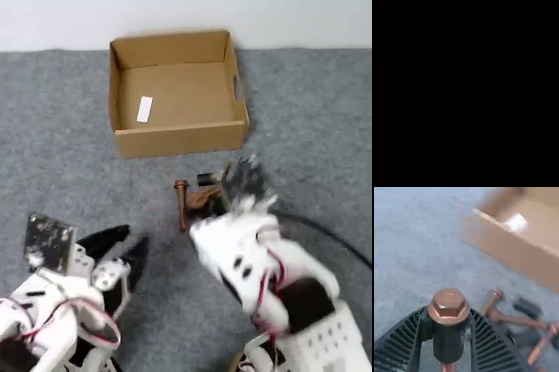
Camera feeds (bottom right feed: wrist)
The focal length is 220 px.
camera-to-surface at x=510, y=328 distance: 11.4 inches.
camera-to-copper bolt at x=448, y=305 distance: 4.4 inches.
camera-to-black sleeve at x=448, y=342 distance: 4.9 inches.
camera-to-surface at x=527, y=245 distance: 11.2 inches.
